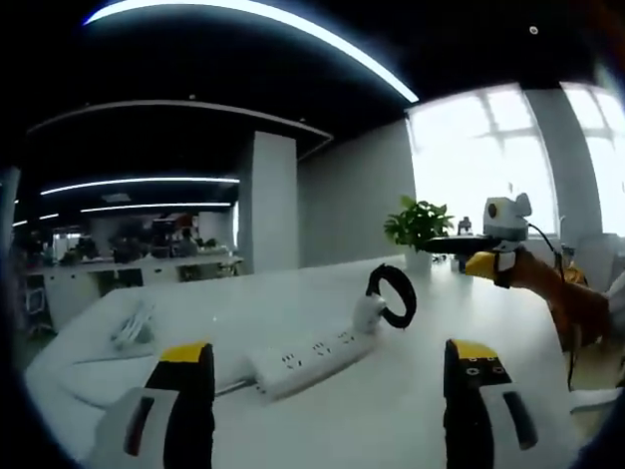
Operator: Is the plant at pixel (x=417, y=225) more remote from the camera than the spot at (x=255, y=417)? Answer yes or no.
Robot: yes
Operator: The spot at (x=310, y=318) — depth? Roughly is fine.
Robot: 42 centimetres
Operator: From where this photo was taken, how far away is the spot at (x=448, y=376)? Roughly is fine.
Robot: 7 centimetres
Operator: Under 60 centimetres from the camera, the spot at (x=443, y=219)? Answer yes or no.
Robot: no
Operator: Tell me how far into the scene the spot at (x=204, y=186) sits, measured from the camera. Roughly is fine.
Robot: 452 centimetres
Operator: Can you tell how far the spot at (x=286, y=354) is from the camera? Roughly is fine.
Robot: 22 centimetres
